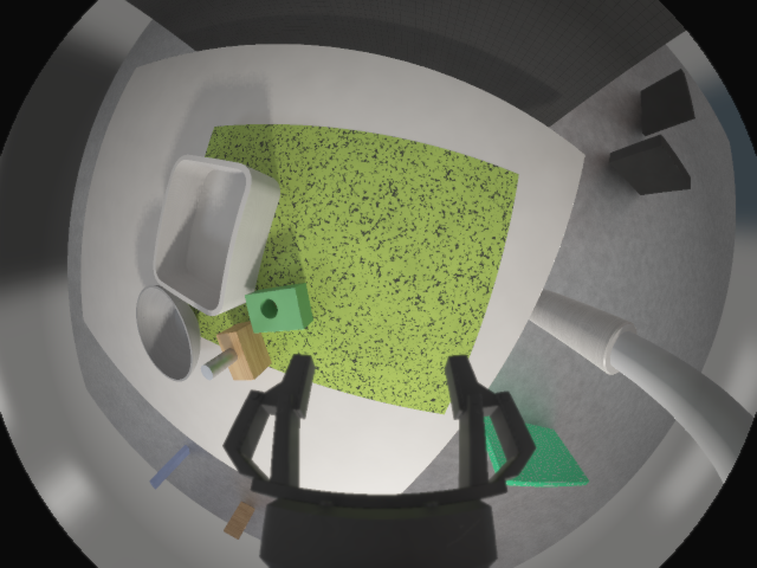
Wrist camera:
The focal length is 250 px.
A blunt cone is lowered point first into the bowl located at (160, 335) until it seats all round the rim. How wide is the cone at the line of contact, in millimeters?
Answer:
143 millimeters
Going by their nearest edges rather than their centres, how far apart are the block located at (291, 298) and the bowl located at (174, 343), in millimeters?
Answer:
95 millimeters
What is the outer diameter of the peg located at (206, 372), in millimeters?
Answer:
18 millimeters
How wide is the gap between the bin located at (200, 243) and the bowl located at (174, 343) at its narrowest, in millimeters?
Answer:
7 millimeters
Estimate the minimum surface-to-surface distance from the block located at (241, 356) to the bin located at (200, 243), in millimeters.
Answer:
26 millimeters
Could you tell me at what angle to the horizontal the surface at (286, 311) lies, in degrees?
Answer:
0°
